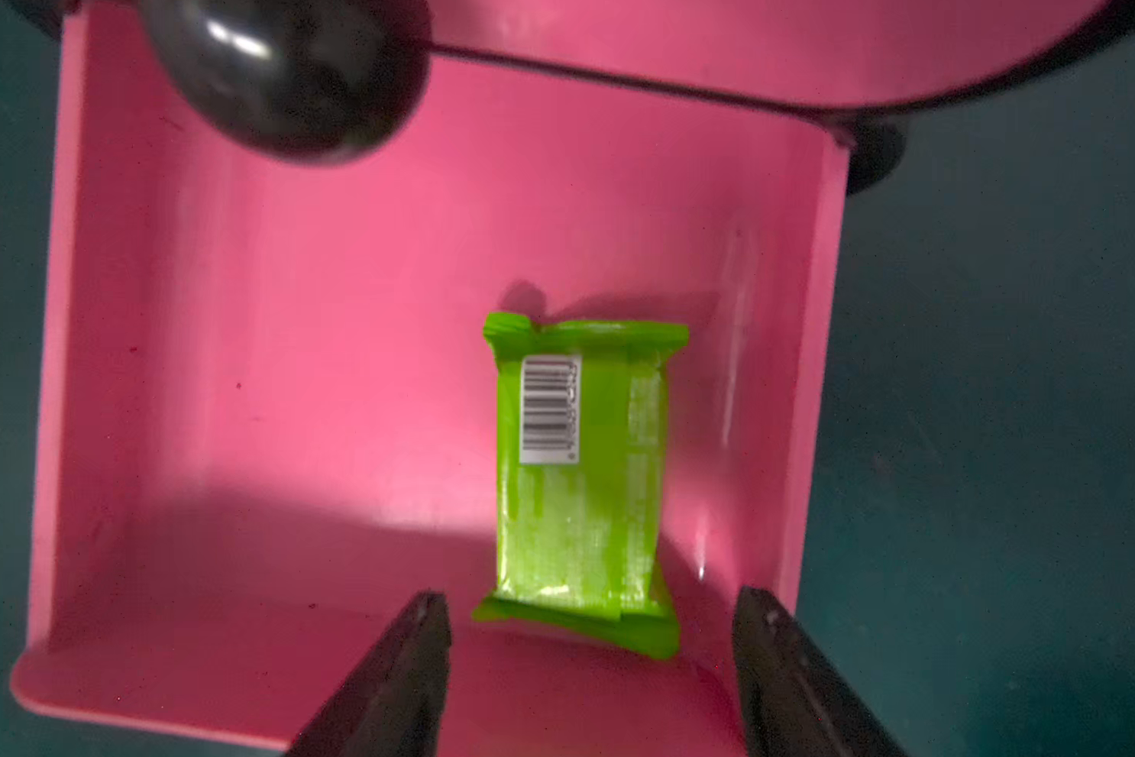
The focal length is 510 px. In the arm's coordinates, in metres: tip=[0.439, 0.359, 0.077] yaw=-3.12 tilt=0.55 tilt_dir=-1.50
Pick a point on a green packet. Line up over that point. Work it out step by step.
Green packet: at (583, 382)
Spot straight below the gripper: (583, 562)
Offset right in the picture: about 0.000 m
Offset up in the picture: about 0.042 m
Picture right, in the arm's axes = (cos(yaw), sin(yaw)) = (cos(-3.12), sin(-3.12)) = (-1.000, -0.022)
Picture up, in the arm's axes = (-sin(yaw), cos(yaw)) = (0.022, -1.000)
Move = offset right * picture right + offset up * picture up = 0.000 * (-1.000, -0.022) + 0.042 * (0.022, -1.000) = (0.001, -0.042) m
Goal = tip + move = (0.439, 0.359) + (0.001, -0.042) = (0.440, 0.317) m
Distance to move = sqrt(0.001^2 + (-0.042)^2) = 0.042 m
Lined up already (within 0.02 m)? 0.042 >= 0.02, so no
